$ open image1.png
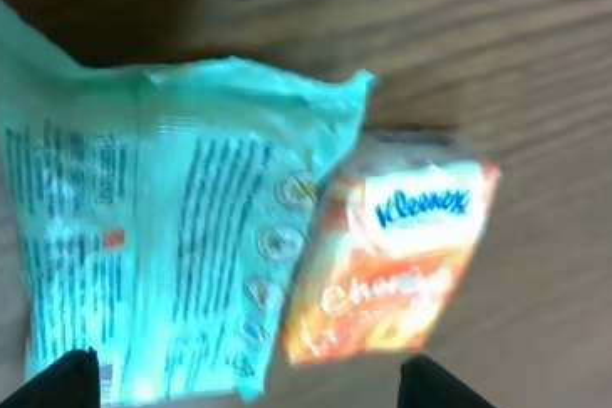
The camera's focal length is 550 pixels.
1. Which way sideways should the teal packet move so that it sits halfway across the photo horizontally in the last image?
right
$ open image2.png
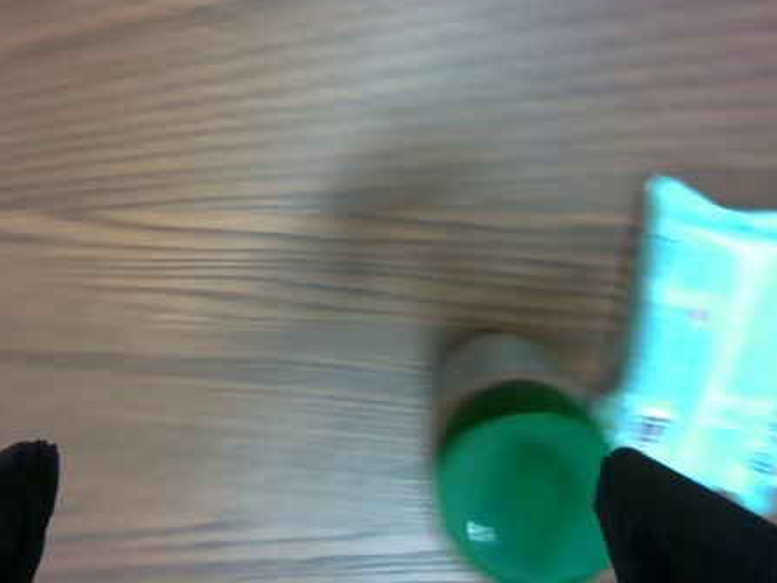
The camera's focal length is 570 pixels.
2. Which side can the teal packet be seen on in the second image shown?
right
